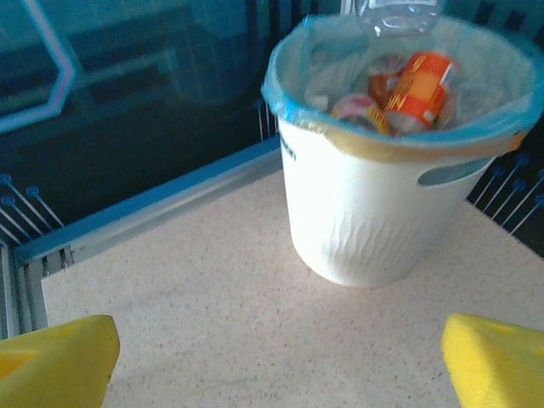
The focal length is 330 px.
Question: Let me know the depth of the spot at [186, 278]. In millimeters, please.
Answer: The camera is 526 mm from the spot at [186, 278].

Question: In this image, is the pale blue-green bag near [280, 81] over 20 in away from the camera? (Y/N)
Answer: N

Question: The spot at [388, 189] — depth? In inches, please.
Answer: The camera is 12.1 in from the spot at [388, 189].

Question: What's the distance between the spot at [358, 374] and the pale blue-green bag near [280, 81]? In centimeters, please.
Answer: ~37.2 cm

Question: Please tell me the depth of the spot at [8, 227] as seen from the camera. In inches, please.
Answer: Looks like 22.1 in.

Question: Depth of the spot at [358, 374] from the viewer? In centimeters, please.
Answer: Roughly 42.9 cm.

